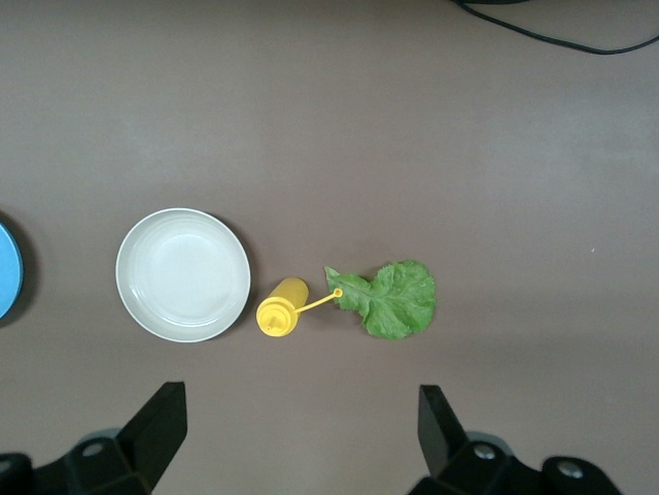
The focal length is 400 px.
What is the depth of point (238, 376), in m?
0.62
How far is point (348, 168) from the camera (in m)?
0.57
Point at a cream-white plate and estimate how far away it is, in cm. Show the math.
Position in the image: (181, 262)
Endpoints: (115, 275), (249, 275)
Size in pixels = 249 − 115 = 134 px
Actual size ≈ 19.6 cm
Depth = focal length × actual size / size in pixels = 400 × 19.6 / 134 = 58.5 cm
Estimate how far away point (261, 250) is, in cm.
59.2
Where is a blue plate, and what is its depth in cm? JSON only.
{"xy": [10, 255], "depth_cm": 58.3}
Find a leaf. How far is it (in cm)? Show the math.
Position in the image: (394, 303)
Endpoints: (338, 305), (435, 296)
Size in pixels = √((435 − 338)² + (305 − 296)²) = 97 px
Actual size ≈ 14.2 cm
Depth = focal length × actual size / size in pixels = 400 × 14.2 / 97 = 58.6 cm
